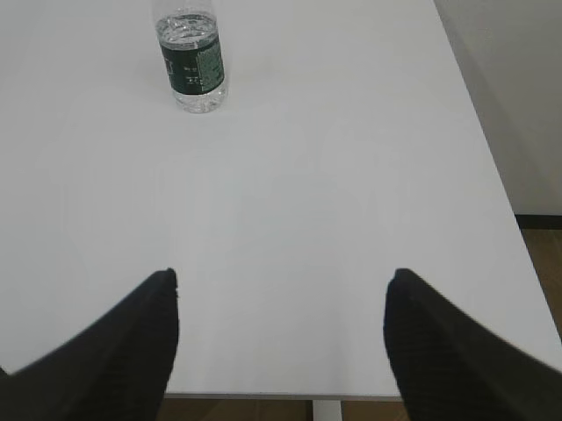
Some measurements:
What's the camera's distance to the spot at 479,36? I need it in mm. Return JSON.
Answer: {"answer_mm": 739}
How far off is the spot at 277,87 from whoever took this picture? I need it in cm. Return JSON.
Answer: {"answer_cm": 50.7}
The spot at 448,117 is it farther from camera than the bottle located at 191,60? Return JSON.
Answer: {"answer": true}
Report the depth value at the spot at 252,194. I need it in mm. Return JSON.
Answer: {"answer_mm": 415}
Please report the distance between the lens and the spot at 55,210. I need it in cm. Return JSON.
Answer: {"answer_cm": 39.7}
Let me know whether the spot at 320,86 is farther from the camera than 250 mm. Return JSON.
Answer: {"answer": true}
